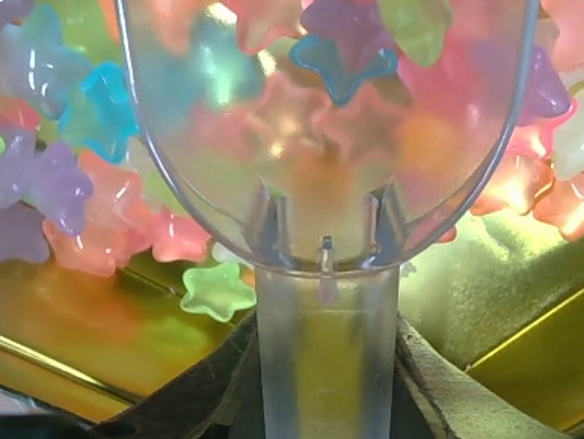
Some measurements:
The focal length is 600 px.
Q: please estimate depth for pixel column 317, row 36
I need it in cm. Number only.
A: 9.2
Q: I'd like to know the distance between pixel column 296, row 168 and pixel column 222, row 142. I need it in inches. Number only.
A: 0.5
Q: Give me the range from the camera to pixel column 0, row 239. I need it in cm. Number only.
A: 16.6
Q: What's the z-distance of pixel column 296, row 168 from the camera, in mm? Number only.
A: 98
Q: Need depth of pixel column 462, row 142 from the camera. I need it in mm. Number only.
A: 100
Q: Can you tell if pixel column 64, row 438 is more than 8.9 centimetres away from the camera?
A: no
